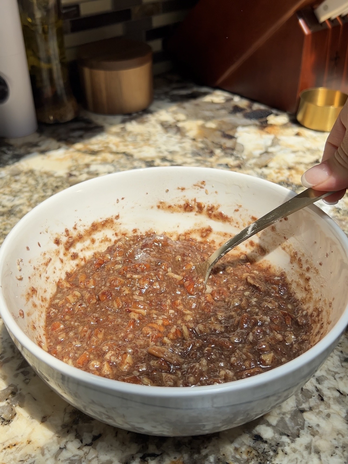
<question>Figure out the length of the wooden canister lid at (x=114, y=54). Report lengths in millimetres. No need to be exact. Answer in JSON.</question>
<answer>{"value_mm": 89}</answer>
<question>How far back from the lens is the wooden canister lid at (x=114, y=54) (millimetres)? No need to be exact. Answer in JSON.</question>
<answer>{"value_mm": 841}</answer>
<question>Estimate depth: the wooden canister at (x=116, y=75). Report lengths in millimetres. No need to be exact. Answer in JSON.</question>
<answer>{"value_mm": 834}</answer>
<question>For a two-finger grasp, how wide is the wooden canister at (x=116, y=75) (millimetres)? No need to be exact. Answer in JSON.</question>
<answer>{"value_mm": 93}</answer>
<question>distance from the wooden canister at (x=116, y=75) to the wooden canister lid at (x=114, y=54) (millimetres)? No need to be exact. Answer in JSON.</question>
<answer>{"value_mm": 28}</answer>
